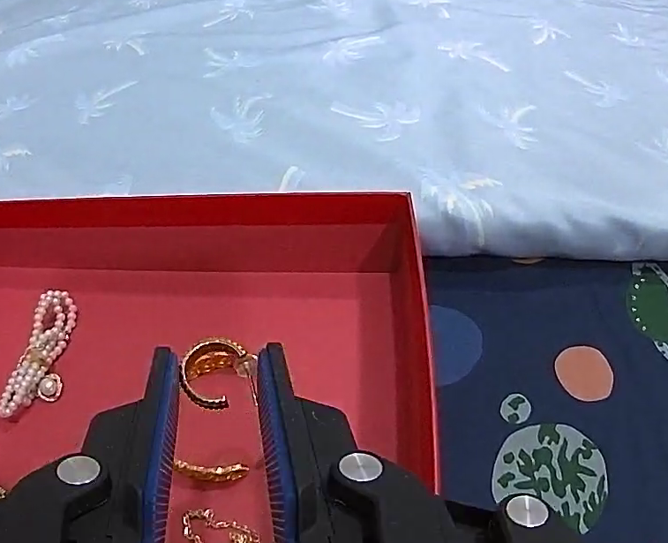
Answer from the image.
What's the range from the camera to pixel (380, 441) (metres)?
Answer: 0.208 m
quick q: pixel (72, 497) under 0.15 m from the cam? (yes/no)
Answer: yes
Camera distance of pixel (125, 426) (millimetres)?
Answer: 90 mm
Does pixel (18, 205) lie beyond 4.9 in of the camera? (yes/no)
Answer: yes
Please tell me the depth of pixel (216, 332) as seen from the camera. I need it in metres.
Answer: 0.245 m
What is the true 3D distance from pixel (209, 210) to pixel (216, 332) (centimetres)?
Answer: 5.6 cm
